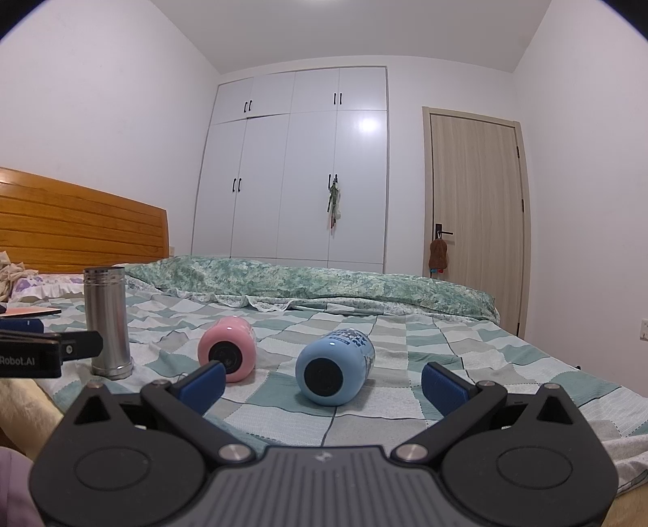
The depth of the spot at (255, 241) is 2479 millimeters.
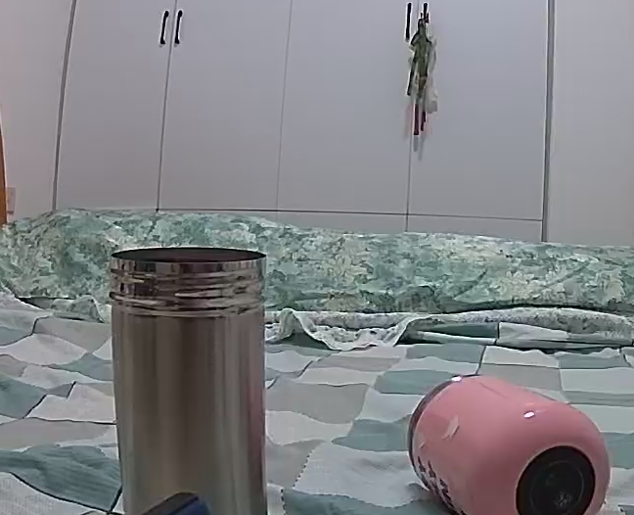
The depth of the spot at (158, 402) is 264 millimeters.
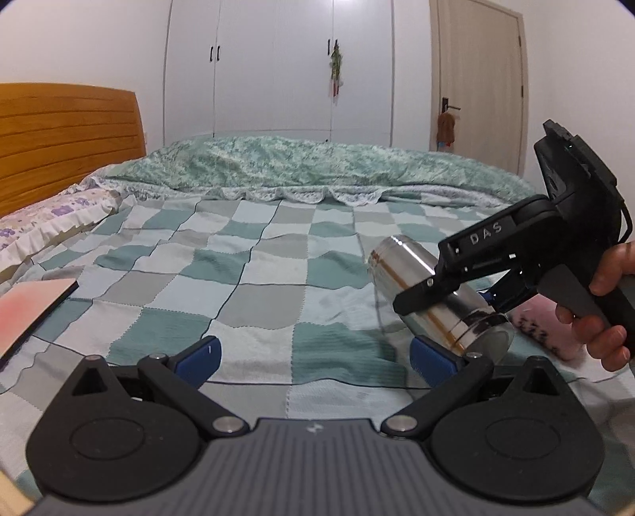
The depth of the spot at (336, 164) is 984 millimeters.
